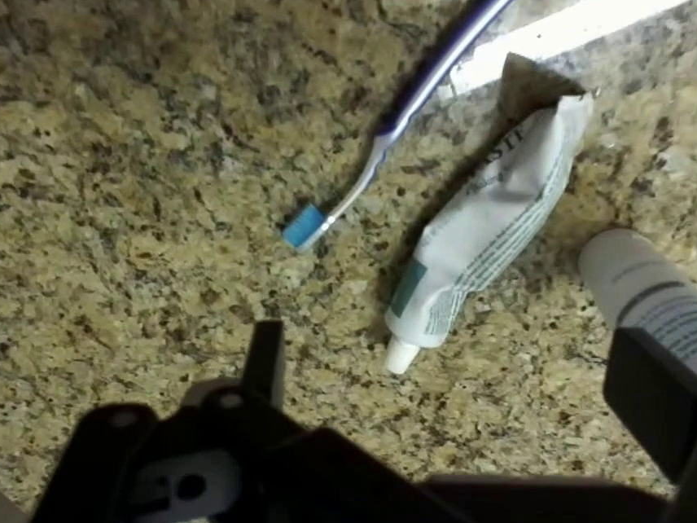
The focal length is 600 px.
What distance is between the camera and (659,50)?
0.27 metres

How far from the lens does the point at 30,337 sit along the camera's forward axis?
356mm

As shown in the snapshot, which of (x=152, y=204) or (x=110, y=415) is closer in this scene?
(x=110, y=415)

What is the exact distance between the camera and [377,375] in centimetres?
36.9

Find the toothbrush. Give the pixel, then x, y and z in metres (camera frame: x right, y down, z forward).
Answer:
(420, 94), at (0.032, -0.075, 0.272)

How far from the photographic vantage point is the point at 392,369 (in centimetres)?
35.2

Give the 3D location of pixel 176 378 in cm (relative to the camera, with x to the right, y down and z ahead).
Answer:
(-10.8, 7.3, 37.1)

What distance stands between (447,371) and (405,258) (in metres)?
0.09

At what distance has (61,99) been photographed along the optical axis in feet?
0.93

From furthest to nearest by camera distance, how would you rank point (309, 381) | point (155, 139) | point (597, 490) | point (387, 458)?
point (387, 458), point (309, 381), point (155, 139), point (597, 490)

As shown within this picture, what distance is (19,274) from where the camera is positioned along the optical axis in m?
0.33

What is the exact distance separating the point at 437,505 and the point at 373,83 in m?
0.23

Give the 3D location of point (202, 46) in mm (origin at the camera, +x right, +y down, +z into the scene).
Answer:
(-66, -96, 270)

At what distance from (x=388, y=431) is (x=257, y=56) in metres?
0.25

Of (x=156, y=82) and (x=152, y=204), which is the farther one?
(x=152, y=204)

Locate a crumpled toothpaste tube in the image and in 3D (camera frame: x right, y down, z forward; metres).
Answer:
(492, 215), at (0.067, -0.022, 0.282)

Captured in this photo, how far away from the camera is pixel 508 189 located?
275 millimetres

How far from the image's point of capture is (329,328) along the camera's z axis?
350mm

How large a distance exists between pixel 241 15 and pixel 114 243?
0.14 metres
